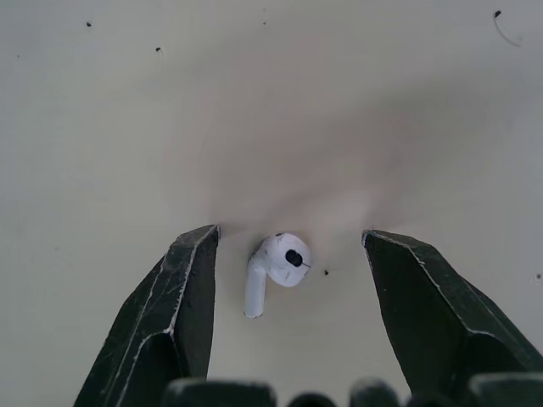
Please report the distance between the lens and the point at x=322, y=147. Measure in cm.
10.3 centimeters

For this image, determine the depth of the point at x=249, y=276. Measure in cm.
10.9 centimeters

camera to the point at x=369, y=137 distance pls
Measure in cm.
10.3 centimeters

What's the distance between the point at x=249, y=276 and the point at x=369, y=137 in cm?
5.9 centimeters

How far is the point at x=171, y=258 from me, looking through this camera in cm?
7.4 centimeters

